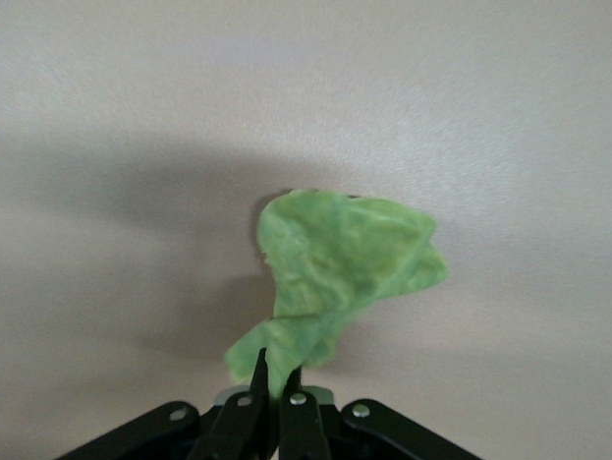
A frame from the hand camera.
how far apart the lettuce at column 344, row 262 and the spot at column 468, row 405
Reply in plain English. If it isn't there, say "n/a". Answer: Going straight from the lettuce at column 344, row 262 to the spot at column 468, row 405 covers 10.2 cm.
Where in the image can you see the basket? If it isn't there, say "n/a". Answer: n/a
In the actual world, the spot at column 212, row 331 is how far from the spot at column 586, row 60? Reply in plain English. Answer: The distance separating the spot at column 212, row 331 and the spot at column 586, row 60 is roughly 21.2 cm.
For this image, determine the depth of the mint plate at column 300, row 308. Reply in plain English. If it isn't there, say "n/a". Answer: n/a
